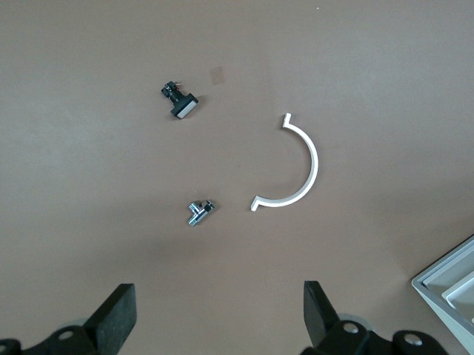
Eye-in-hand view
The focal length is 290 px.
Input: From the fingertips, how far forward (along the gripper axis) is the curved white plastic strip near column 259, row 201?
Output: About 38.5 centimetres.
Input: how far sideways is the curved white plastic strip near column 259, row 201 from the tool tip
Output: Right 4.8 centimetres.
